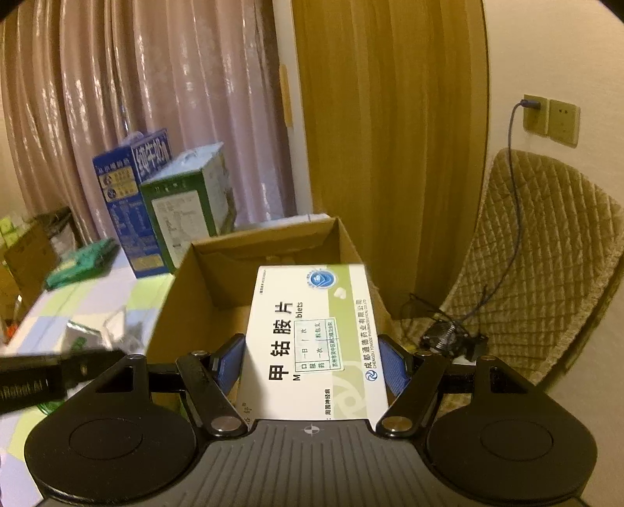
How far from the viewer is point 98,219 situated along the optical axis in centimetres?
138.2

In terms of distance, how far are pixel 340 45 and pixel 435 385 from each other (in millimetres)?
665

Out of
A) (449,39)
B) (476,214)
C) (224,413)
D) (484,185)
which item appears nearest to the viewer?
(224,413)

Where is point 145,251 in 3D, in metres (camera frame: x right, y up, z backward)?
(-0.334, 0.038, -0.524)

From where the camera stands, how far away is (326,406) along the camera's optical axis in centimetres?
10.9

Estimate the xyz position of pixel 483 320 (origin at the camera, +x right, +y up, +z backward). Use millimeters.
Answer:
(452, -131, -662)

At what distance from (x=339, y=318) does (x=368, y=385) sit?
0.039 meters

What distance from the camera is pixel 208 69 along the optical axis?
43.06 inches

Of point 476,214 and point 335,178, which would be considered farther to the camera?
point 476,214

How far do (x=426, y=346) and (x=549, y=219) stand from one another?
0.452 m

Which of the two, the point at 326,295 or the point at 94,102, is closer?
the point at 326,295

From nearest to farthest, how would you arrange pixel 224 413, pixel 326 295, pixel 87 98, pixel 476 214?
1. pixel 224 413
2. pixel 326 295
3. pixel 476 214
4. pixel 87 98

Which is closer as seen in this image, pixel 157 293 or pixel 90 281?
pixel 157 293

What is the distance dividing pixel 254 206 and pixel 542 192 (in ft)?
4.318

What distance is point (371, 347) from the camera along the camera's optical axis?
12.9cm

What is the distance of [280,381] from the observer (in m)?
0.118

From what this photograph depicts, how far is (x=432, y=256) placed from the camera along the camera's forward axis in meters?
0.836

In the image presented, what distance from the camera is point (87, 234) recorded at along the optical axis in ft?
4.484

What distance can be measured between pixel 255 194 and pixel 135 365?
1.463 metres

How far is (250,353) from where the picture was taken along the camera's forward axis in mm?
128

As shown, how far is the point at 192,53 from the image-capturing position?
103.2cm

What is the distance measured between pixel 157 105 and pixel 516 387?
1.603 metres

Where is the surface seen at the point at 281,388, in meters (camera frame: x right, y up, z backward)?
(-0.012, -0.050, -0.115)
